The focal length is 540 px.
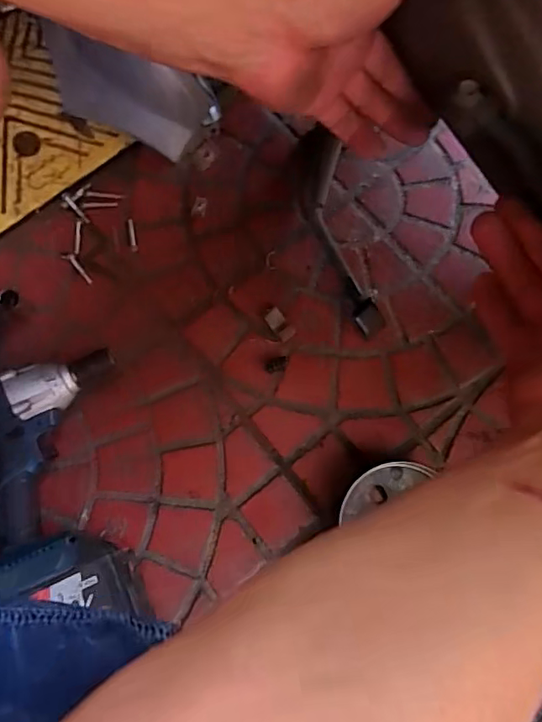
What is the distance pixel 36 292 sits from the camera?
0.583 metres

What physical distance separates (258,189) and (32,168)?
24.9 cm

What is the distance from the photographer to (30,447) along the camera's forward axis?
0.504 m

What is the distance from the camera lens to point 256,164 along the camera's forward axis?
61.7 cm

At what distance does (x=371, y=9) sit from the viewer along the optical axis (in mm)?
269

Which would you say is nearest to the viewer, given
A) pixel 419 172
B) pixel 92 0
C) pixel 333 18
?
pixel 92 0

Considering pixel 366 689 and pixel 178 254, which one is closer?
pixel 366 689

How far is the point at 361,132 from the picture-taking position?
369 millimetres

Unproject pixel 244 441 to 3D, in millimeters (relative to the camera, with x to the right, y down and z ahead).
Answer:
(-27, 81, 545)

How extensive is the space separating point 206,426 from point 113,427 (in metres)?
0.095

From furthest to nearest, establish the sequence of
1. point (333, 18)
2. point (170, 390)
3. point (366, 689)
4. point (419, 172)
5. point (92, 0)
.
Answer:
1. point (419, 172)
2. point (170, 390)
3. point (333, 18)
4. point (92, 0)
5. point (366, 689)

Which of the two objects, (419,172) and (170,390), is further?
(419,172)

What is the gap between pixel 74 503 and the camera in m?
0.531

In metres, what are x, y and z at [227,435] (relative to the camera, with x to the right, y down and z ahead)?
(-0.044, 0.075, 0.546)

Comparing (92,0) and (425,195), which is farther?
(425,195)

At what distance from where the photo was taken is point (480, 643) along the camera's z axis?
0.511ft

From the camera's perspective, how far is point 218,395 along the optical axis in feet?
1.832

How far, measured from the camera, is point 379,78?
0.366 m

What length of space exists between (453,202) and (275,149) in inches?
8.32

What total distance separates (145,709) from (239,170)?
565mm

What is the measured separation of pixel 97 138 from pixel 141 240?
0.128 meters

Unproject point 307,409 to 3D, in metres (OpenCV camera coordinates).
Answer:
(0.037, 0.049, 0.552)

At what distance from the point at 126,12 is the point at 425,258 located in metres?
0.424
